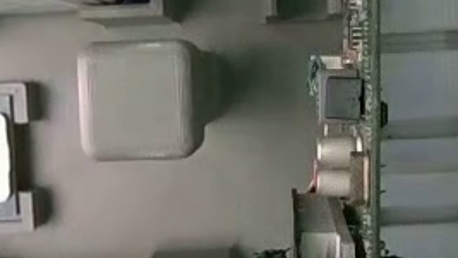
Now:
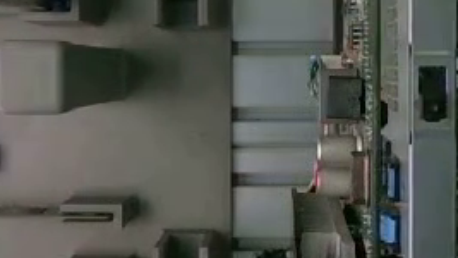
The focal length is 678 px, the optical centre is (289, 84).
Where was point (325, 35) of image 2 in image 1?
out of view
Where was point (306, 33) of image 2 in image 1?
[454, 20]
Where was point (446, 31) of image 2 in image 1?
out of view
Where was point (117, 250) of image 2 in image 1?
out of view
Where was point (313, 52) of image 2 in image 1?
out of view
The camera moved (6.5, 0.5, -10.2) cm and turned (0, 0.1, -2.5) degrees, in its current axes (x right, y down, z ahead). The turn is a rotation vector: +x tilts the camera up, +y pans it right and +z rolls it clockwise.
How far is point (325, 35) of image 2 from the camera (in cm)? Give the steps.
In image 1: out of view, so can't triangulate
Depth ~ 40.7 cm
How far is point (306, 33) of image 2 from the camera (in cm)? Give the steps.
In image 1: (454, 20)
Lens distortion: small
Without the rotation = (454, 20) rotated by (0, -0.1, 2.5) degrees = (455, 27)
Disparity in x = 455 - 306 = 149 px
Pixels from centre = 455 - 289 = 166 px
Depth = (focal length * move right - pixels from centre * move ahead) / disparity = (678 * 6.5 - 166 * (-10.2)) / 149 = (4407 - (-1693.2)) / 149 = 6100.2 / 149 = 40.9 cm
